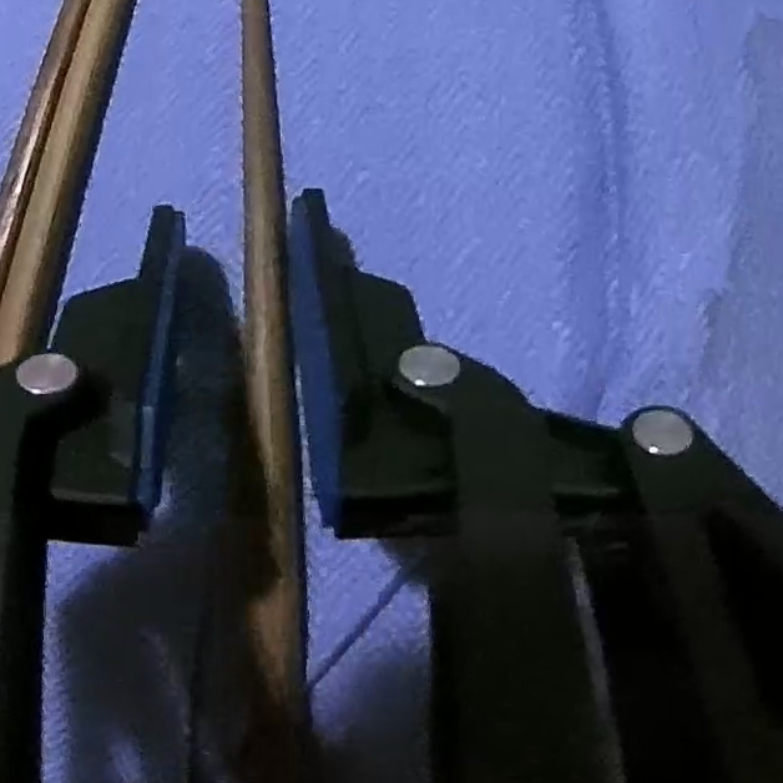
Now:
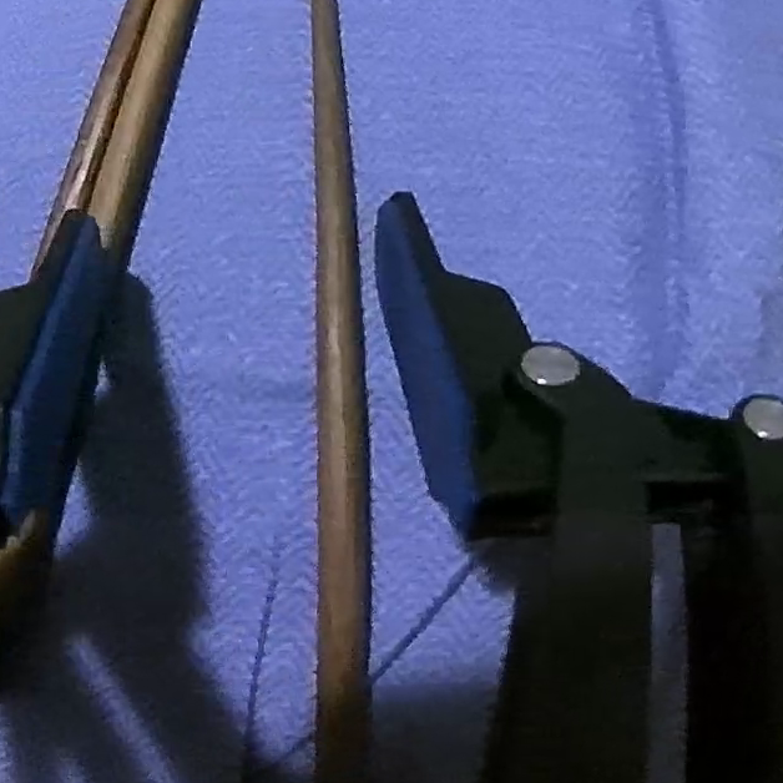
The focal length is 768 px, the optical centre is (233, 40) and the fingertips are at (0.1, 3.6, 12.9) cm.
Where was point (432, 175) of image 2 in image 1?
[363, 181]
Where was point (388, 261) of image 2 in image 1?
[297, 262]
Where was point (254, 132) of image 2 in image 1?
[188, 141]
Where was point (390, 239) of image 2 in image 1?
[299, 239]
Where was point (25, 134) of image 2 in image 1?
out of view
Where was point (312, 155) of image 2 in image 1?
[242, 162]
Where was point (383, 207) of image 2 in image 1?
[294, 208]
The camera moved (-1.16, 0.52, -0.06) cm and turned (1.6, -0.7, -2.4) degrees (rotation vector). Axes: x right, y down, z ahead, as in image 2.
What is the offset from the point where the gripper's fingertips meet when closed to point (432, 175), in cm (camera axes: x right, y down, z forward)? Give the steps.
Same point in image 1: (363, 181)
Lens distortion: small
Corrected for the turn = (363, 181) rotated by (-1.6, 0.7, 2.4) degrees = (367, 209)
Disparity in x = 367 - 432 = -65 px
Pixels from centre = 367 - 233 = 134 px
Depth = (focal length × move right - pixels from centre × move ahead) / disparity = (768 × (-1.16) - 134 × (-0.06)) / (-65) = (-890.88 - (-8.04)) / (-65) = -882.84 / (-65) = 13.6 cm
Right of the camera = (x - centre x) × depth / focal length = (432 - 233) × 13.6 / 768 = 3.5 cm
Down from the camera = (y - centre y) × depth / focal length = (175 - 40) × 13.6 / 768 = 2.4 cm
Offset = (right, down, depth) - fingertips = (3.5, 2.4, 13.6) - (0.1, 3.6, 12.9) = (3.4, -1.2, 0.7) cm
Between the fingers? maybe
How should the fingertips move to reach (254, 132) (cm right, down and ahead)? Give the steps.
Same point in image 1: (188, 141)
Lens distortion: small
Corrected for the turn = (188, 141) rotated by (-1.6, 0.7, 2.4) degrees = (193, 161)
Disparity in x = 193 - 254 = -61 px
Pixels from centre = 193 - 233 = -40 px
Depth = (focal length × move right - pixels from centre × move ahead) / disparity = (768 × (-1.16) - (-40) × (-0.06)) / (-61) = (-890.88 - 2.4) / (-61) = -893.28 / (-61) = 14.6 cm
Right of the camera = (x - centre x) × depth / focal length = (254 - 233) × 14.6 / 768 = 0.4 cm
Down from the camera = (y - centre y) × depth / focal length = (132 - 40) × 14.6 / 768 = 1.7 cm
Offset = (right, down, depth) - fingertips = (0.4, 1.7, 14.6) - (0.1, 3.6, 12.9) = (0.3, -1.9, 1.7) cm
Between the fingers? no
